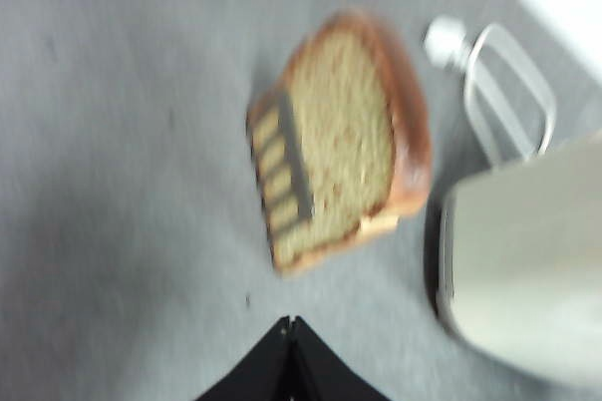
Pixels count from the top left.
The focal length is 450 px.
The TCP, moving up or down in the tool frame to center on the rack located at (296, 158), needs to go 24 mm up.
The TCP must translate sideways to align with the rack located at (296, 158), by 4 mm right.
